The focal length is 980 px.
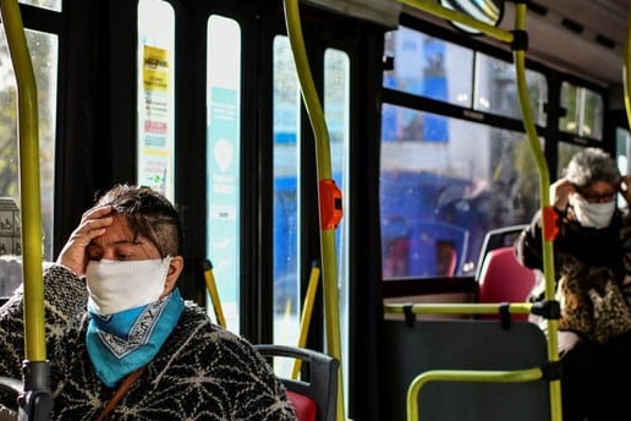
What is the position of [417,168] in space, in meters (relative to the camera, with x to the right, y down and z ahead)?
(0.50, -0.21, 4.83)

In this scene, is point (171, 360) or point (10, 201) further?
point (10, 201)

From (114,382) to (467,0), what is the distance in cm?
295

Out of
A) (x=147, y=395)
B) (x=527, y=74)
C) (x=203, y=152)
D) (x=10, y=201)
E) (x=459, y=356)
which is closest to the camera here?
(x=147, y=395)

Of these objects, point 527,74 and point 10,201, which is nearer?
point 10,201

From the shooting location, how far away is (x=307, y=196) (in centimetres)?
390

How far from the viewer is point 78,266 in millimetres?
2124

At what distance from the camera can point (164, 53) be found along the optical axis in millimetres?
3329

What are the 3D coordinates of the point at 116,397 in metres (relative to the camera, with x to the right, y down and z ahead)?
(-0.40, 0.38, 1.96)

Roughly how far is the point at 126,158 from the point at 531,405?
6.19ft

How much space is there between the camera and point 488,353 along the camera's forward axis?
4.01 meters

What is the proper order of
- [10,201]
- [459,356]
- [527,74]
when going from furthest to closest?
1. [527,74]
2. [459,356]
3. [10,201]

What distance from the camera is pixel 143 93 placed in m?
3.24

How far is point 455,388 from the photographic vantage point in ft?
13.4

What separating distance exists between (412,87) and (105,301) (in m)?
2.85

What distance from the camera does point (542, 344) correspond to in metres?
3.85

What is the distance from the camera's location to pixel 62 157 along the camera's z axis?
9.94 ft

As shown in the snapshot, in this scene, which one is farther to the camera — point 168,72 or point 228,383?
point 168,72

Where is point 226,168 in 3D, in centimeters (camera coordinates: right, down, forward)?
(-32, -15, 354)

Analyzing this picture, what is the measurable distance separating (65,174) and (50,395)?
56.1 inches

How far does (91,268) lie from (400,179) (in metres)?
2.79

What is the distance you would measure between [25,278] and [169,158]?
1611 millimetres

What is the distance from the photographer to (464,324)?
4.08 m
